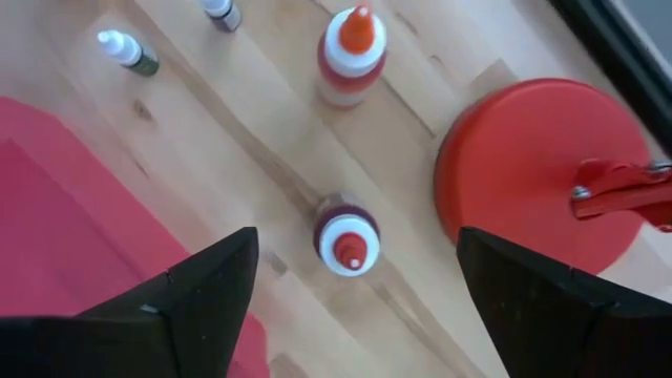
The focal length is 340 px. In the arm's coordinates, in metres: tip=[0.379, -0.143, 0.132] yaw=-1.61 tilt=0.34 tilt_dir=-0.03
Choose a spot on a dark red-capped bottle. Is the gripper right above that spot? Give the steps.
Dark red-capped bottle: at (343, 239)
Spot straight below the gripper: (358, 226)
Offset right in the image ≈ -0.007 m
Offset up in the image ≈ -0.005 m
Image right, in the arm's axes = (cos(yaw), sin(yaw)) = (cos(-1.61), sin(-1.61)) = (-0.039, -0.999)
Image up, in the arm's axes = (-sin(yaw), cos(yaw)) = (0.999, -0.039)
Move = offset right * image right + offset up * image up = -0.007 * (-0.039, -0.999) + (-0.005) * (0.999, -0.039) = (-0.005, 0.007) m
New position = tip + move = (0.379, -0.143) + (-0.005, 0.007) = (0.374, -0.136) m
Distance to move = sqrt((-0.005)^2 + 0.007^2) = 0.009 m
Lined up (within 0.02 m)? 0.009 < 0.02, so yes
